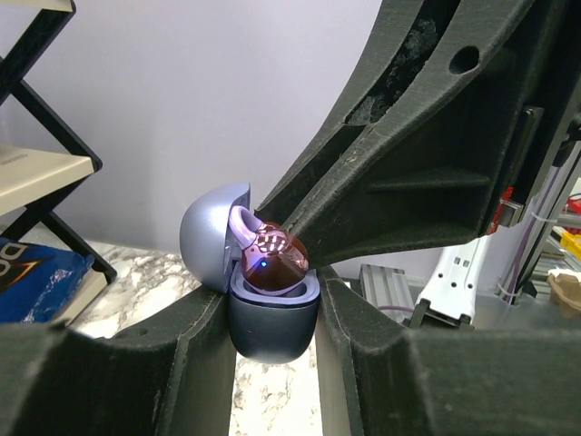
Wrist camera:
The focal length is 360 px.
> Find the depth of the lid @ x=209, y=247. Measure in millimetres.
~94 mm
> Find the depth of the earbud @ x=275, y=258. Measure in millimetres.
~95 mm
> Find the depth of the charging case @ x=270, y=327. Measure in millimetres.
~97 mm
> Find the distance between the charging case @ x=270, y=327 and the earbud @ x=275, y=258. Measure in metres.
~0.019 m
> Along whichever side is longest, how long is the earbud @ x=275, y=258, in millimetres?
~26 mm
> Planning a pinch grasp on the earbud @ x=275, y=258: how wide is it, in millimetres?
~16 mm
